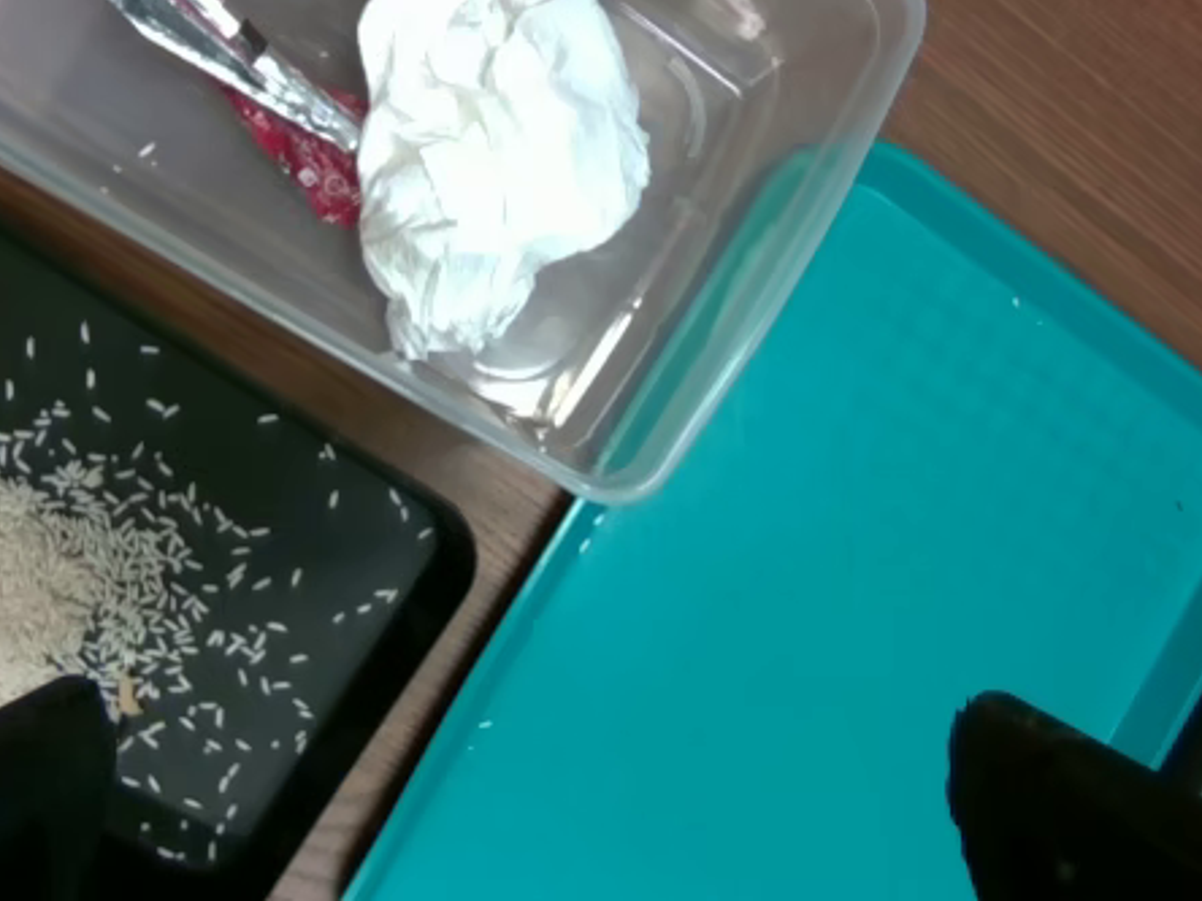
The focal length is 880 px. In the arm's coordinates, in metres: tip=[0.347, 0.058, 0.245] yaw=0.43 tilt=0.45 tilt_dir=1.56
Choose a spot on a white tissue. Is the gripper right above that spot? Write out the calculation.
White tissue: at (507, 142)
Spot straight below the gripper: (401, 473)
Gap right in the image ~ 0.031 m
Gap up in the image ~ 0.117 m
Image right, in the arm's axes = (cos(yaw), sin(yaw)) = (cos(0.43), sin(0.43)) = (0.909, 0.417)
Image up, in the arm's axes = (-sin(yaw), cos(yaw)) = (-0.417, 0.909)
Move = gap right * image right + gap up * image up = 0.031 * (0.909, 0.417) + 0.117 * (-0.417, 0.909) = (-0.021, 0.119) m
Goal = tip + move = (0.347, 0.058) + (-0.021, 0.119) = (0.326, 0.177) m
Length of the move = sqrt((-0.021)**2 + 0.119**2) = 0.121 m
Lined up (within 0.02 m)? 0.121 >= 0.02, so no
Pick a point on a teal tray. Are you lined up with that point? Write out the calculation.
Teal tray: at (970, 512)
Spot straight below the gripper: (401, 473)
Gap right in the image ~ 0.251 m
Gap up in the image ~ -0.019 m
Image right, in the arm's axes = (cos(yaw), sin(yaw)) = (cos(0.43), sin(0.43)) = (0.909, 0.417)
Image up, in the arm's axes = (-sin(yaw), cos(yaw)) = (-0.417, 0.909)
Move = gap right * image right + gap up * image up = 0.251 * (0.909, 0.417) + (-0.019) * (-0.417, 0.909) = (0.236, 0.087) m
Goal = tip + move = (0.347, 0.058) + (0.236, 0.087) = (0.583, 0.145) m
Length of the move = sqrt(0.236**2 + 0.087**2) = 0.252 m
Lined up (within 0.02 m)? 0.252 >= 0.02, so no
